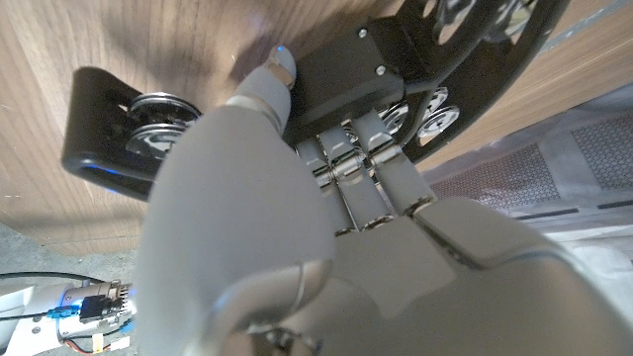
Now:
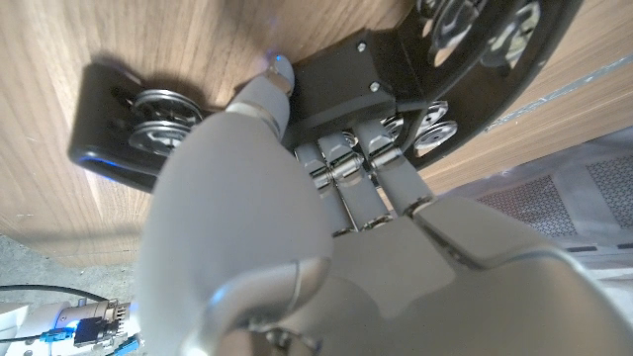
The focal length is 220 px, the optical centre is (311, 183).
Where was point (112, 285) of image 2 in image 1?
[111, 272]
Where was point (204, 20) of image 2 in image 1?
out of view
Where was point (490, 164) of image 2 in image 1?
[478, 134]
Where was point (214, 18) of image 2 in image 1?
out of view
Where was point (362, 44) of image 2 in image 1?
moved
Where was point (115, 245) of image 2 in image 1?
[110, 230]
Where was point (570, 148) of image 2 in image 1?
[556, 115]
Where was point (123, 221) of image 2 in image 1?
[114, 202]
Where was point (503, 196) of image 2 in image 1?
[492, 166]
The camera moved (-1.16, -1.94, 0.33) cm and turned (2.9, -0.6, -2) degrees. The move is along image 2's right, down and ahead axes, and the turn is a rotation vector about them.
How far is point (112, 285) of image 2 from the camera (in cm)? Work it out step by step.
Same point in image 1: (111, 272)
Lens distortion: small, but non-square pixels can throw off triangulation
Depth ≈ 65.7 cm
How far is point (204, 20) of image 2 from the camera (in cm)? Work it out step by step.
Same point in image 1: out of view, so can't triangulate
Depth ≈ 10.3 cm
